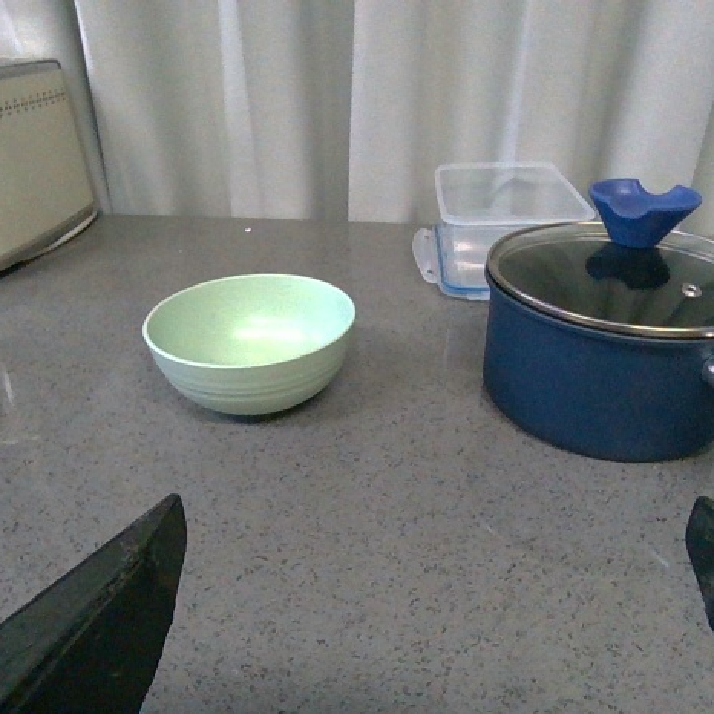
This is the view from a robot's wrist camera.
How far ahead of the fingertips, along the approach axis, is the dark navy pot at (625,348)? 19.7 centimeters
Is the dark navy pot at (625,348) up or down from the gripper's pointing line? down
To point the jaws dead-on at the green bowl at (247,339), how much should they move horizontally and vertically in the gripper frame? 10.2 centimeters left, then 13.0 centimeters down
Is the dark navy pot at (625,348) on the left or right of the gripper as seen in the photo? right
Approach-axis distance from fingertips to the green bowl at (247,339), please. 32.1 centimeters
